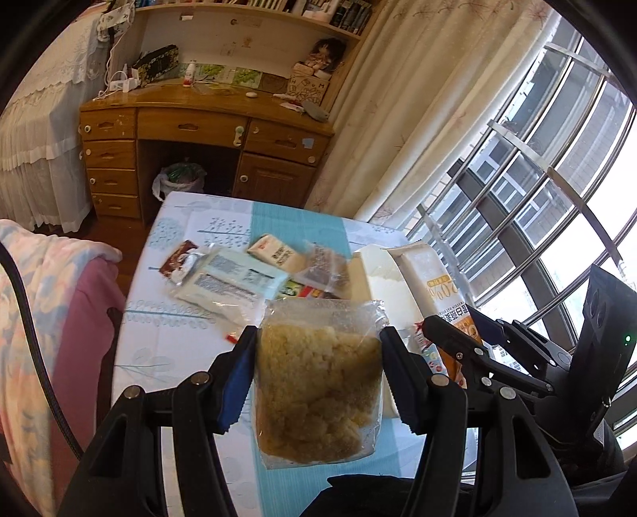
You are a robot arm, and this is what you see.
[INFO] front-most of pixel 125,212, pixel 230,320: Pixel 230,320.
[INFO] pixel 444,277 z-depth: 182 millimetres.
[INFO] measured depth of pixel 164,421: 60 millimetres.
[INFO] camera range to pixel 328,394: 94 millimetres.
[INFO] farther from lens, pixel 452,107 or pixel 397,379: Pixel 452,107.
[INFO] pixel 397,379 to pixel 328,394 straight line: 30 millimetres.
